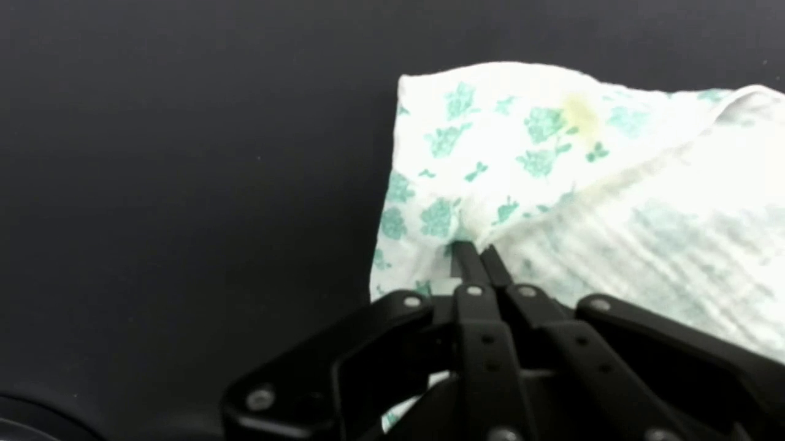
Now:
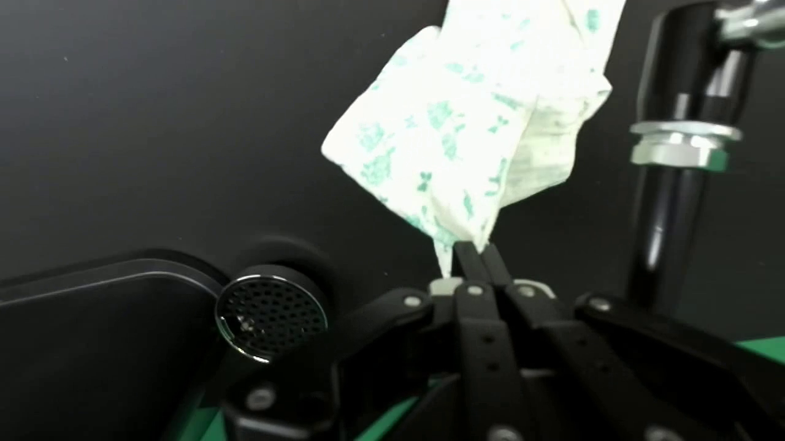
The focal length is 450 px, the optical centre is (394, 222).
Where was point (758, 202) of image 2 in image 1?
out of view
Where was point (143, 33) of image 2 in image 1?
[145, 93]
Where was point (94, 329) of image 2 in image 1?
out of view
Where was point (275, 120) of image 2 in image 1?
[304, 277]
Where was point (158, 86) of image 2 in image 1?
[137, 174]
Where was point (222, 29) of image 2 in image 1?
[279, 131]
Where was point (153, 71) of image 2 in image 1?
[137, 150]
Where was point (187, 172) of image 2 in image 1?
[132, 306]
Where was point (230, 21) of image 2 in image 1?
[296, 125]
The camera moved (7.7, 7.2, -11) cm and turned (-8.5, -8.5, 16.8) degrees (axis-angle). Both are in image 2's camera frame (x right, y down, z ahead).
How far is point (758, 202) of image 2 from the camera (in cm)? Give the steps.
Match in image 1: out of view, so can't triangulate
Depth: about 32.5 cm
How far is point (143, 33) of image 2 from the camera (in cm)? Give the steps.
Match in image 1: (145, 93)
Lens distortion: small
Without the rotation = (145, 93) rotated by (8.5, 8.5, -16.8) degrees = (183, 98)
Parallax in y = 98 - 33 = 65 px
Pixels from centre = 98 - 222 = -124 px
Depth = (focal length * move down - pixels from centre * move ahead) / parallax = (450 * 7.2 - (-124) * (-11)) / 65 = (3240 - 1364) / 65 = 1876 / 65 = 28.9 cm
